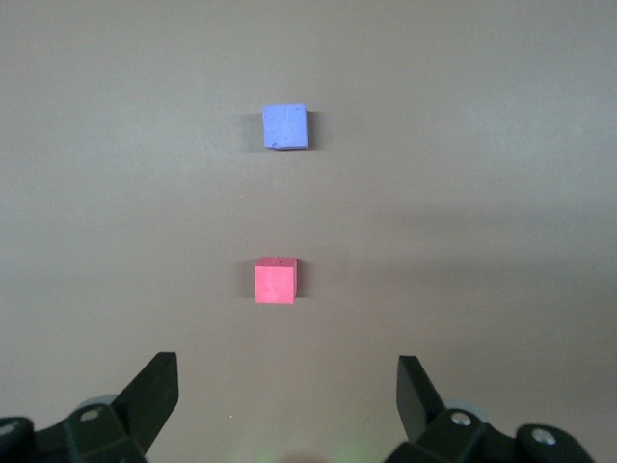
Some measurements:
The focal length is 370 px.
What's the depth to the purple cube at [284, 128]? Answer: 542 millimeters
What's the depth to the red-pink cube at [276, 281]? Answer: 576 millimeters
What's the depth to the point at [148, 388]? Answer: 123 millimeters
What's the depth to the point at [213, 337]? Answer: 657 millimeters
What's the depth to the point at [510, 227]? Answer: 608 millimeters
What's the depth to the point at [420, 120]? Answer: 585 millimeters
